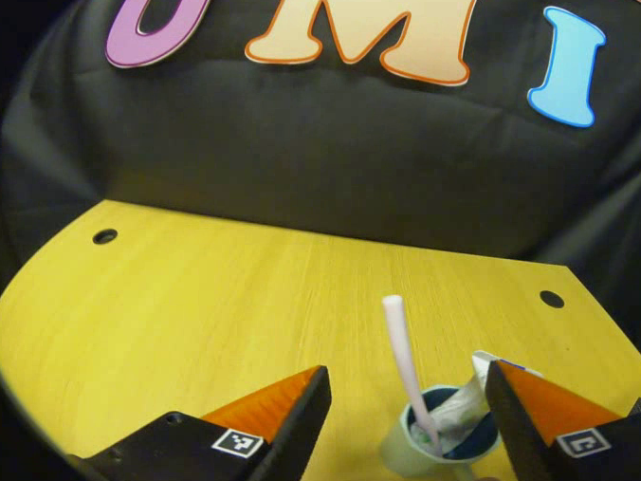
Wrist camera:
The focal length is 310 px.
> Looking at this photo, what's the depth of the spot at pixel (546, 201)?
The distance between the camera and the spot at pixel (546, 201) comes out to 0.478 meters.
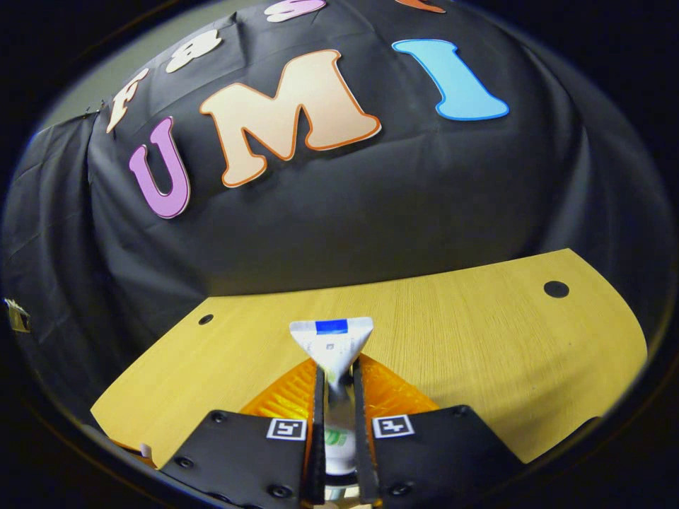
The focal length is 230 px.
> Looking at this photo, what's the depth of the spot at pixel (303, 131)?
The distance between the camera and the spot at pixel (303, 131) comes out to 0.404 meters.
